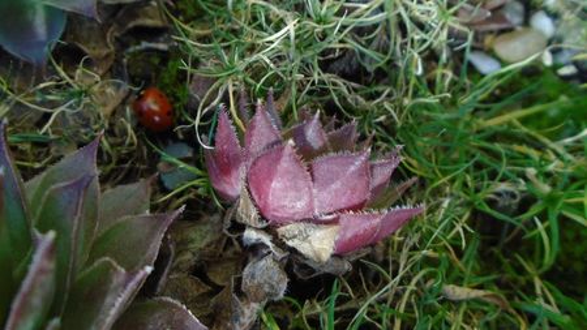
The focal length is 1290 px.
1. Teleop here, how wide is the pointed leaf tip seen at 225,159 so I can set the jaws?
The pointed leaf tip seen at 225,159 is approximately 0.2 inches in width.
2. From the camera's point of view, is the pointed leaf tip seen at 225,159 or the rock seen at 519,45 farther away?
Looking at the rock seen at 519,45 and the pointed leaf tip seen at 225,159, the one further back is the rock.
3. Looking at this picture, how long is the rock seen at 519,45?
Measured along its longest side, the rock seen at 519,45 is about 0.4 inches.
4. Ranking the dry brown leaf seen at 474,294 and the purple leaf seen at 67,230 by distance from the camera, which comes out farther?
Of the two, the dry brown leaf seen at 474,294 and the purple leaf seen at 67,230, the farther is the dry brown leaf.
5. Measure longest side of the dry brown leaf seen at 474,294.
Along its longest axis, the dry brown leaf seen at 474,294 measures 0.5 inches.
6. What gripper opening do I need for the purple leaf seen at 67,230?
The purple leaf seen at 67,230 measures 0.3 inches across.
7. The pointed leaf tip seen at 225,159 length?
In real life, the pointed leaf tip seen at 225,159 is about 0.6 inches long.
